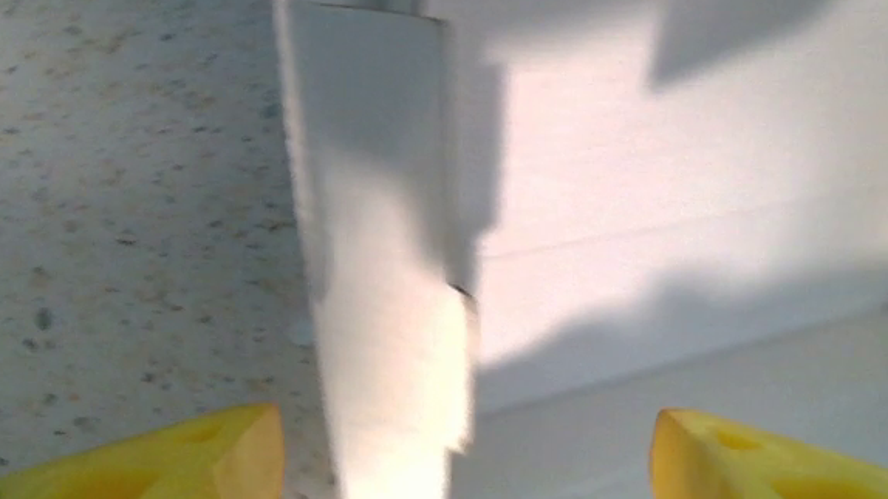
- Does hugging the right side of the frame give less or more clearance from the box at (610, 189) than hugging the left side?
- Less
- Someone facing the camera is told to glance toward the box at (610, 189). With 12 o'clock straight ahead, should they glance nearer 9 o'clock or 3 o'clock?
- 9 o'clock
